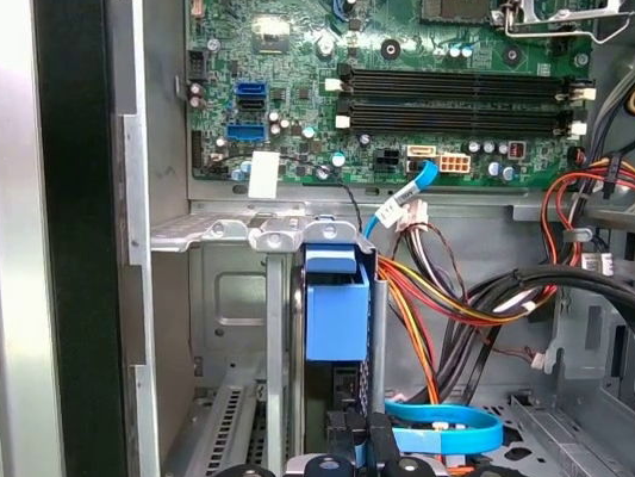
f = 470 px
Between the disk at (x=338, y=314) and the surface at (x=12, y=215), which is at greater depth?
The disk at (x=338, y=314).

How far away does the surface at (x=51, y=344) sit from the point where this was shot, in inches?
Around 5.5 inches.

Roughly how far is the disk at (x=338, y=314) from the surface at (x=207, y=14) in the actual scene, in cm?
Around 20.8 centimetres.

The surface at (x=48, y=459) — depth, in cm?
Around 14.5 centimetres.

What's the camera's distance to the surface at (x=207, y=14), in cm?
Around 27.7 centimetres.

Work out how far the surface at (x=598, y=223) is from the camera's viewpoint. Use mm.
Around 274 millimetres.

